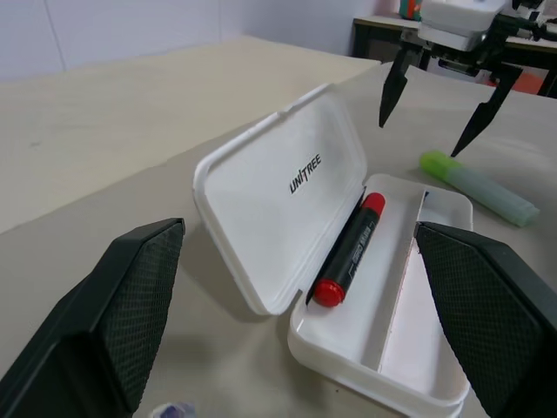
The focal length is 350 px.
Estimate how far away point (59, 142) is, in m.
0.35
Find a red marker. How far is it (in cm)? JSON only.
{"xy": [332, 287], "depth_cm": 17.7}
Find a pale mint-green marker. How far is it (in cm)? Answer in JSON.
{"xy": [515, 209], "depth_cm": 25.9}
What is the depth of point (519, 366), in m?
0.06
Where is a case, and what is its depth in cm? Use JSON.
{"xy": [277, 192], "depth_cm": 18.8}
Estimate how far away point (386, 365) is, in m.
0.16
